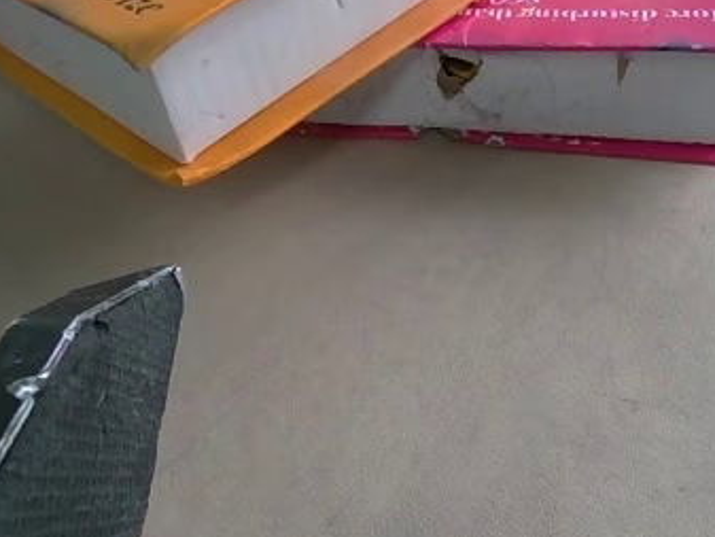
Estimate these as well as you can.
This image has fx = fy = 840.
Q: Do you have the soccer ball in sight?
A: nope
Q: Let me know the depth of the thin pink book located at (x=633, y=5). Give it in centimeters. A rough figure will do. Digits only.
A: 17
Q: What's the z-distance of pixel (x=349, y=75) from the camera, in centimeters? A rough figure will do. Digits only.
A: 15
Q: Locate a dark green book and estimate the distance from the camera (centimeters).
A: not in this picture
Q: Who's farther from the camera here, pixel (x=149, y=355) or pixel (x=527, y=493)?
A: pixel (x=527, y=493)
